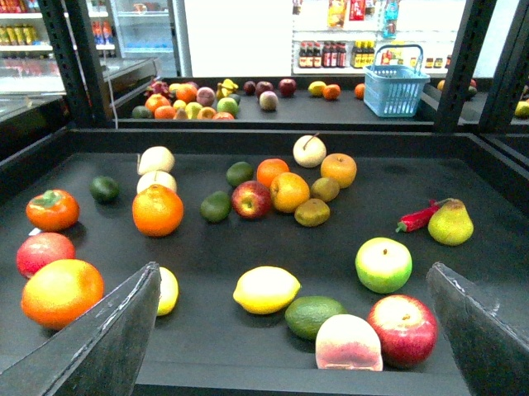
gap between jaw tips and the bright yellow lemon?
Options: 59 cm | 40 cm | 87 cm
40 cm
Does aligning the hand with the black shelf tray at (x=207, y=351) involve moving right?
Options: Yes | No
No
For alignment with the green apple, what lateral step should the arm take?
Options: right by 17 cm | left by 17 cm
right by 17 cm
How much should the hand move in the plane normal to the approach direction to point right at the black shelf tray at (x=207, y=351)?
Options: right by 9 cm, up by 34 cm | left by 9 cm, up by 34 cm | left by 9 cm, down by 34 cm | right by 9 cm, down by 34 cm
left by 9 cm, down by 34 cm
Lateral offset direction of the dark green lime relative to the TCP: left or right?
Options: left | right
right
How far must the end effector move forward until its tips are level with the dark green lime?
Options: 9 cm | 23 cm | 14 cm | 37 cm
23 cm
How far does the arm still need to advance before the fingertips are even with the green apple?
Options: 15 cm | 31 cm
31 cm
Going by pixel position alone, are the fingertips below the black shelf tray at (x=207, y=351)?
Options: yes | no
no
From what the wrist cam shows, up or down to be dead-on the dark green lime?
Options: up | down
down
